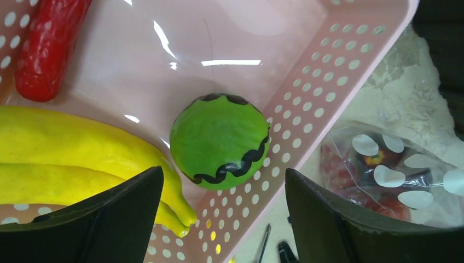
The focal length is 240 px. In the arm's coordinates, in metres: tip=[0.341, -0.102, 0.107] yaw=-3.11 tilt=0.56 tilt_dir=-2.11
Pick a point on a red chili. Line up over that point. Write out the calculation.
Red chili: at (48, 45)
Where the gripper would land: (216, 159)
Error right in the picture ~ -0.096 m
Error up in the picture ~ 0.073 m
Picture right, in the arm's axes = (cos(yaw), sin(yaw)) = (cos(-3.11), sin(-3.11)) = (-1.000, -0.032)
Picture up, in the arm's axes = (-sin(yaw), cos(yaw)) = (0.032, -1.000)
Move = error right * picture right + error up * picture up = -0.096 * (-1.000, -0.032) + 0.073 * (0.032, -1.000) = (0.098, -0.070) m
Goal = tip + move = (0.341, -0.102) + (0.098, -0.070) = (0.439, -0.172) m
Length of the move = sqrt(0.098**2 + (-0.070)**2) = 0.120 m
Lined up before the move (within 0.02 m)? 0.120 >= 0.02, so no
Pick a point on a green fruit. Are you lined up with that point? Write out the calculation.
Green fruit: at (219, 131)
Where the gripper would land: (216, 159)
Error right in the picture ~ 0.005 m
Error up in the picture ~ 0.019 m
Picture right, in the arm's axes = (cos(yaw), sin(yaw)) = (cos(-3.11), sin(-3.11)) = (-1.000, -0.032)
Picture up, in the arm's axes = (-sin(yaw), cos(yaw)) = (0.032, -1.000)
Move = error right * picture right + error up * picture up = 0.005 * (-1.000, -0.032) + 0.019 * (0.032, -1.000) = (-0.004, -0.019) m
Goal = tip + move = (0.341, -0.102) + (-0.004, -0.019) = (0.337, -0.121) m
Length of the move = sqrt((-0.004)**2 + (-0.019)**2) = 0.019 m
Lined up (within 0.02 m)? 0.019 < 0.02, so yes
